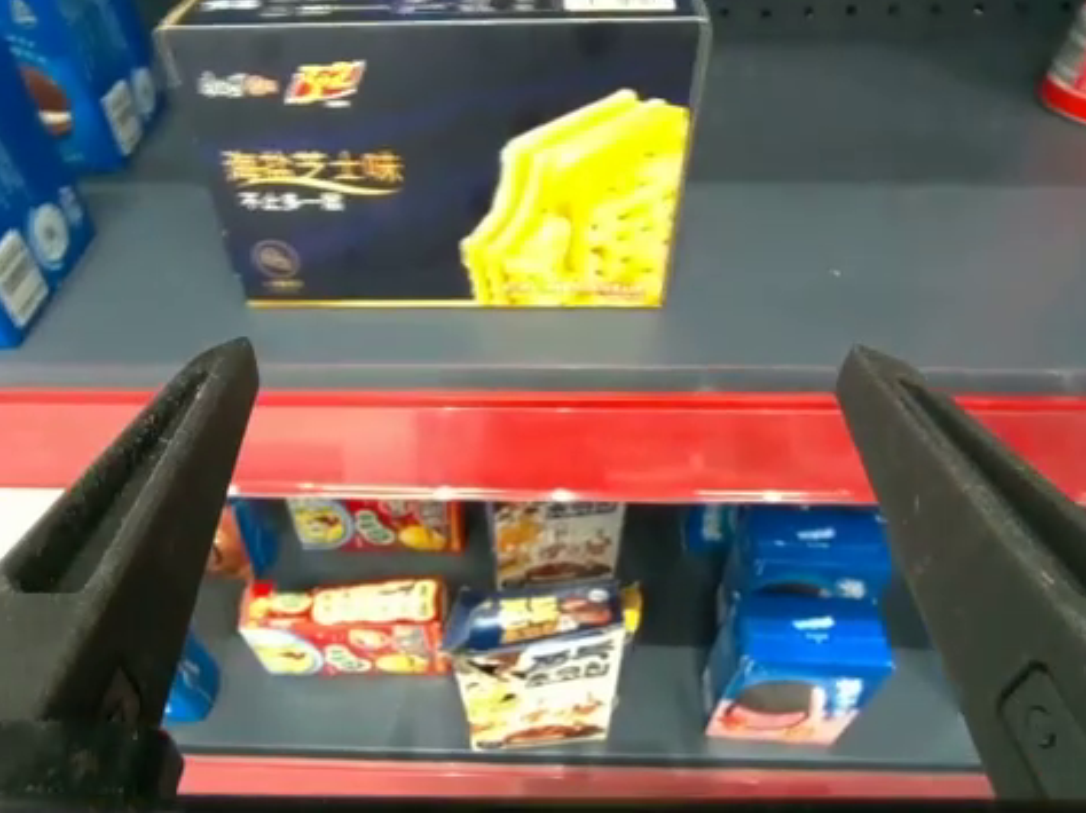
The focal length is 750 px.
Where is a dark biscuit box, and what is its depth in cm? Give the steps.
Pixel: (441, 138)
Edges: (202, 147), (688, 147)
Size in pixels = 688 - 202 = 486 px
Actual size: about 15.7 cm
Distance from the camera = focal length * actual size / size in pixels = 750 * 15.7 / 486 = 24.2 cm
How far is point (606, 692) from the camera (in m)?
0.52
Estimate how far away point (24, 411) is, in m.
0.26
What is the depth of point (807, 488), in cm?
26.2
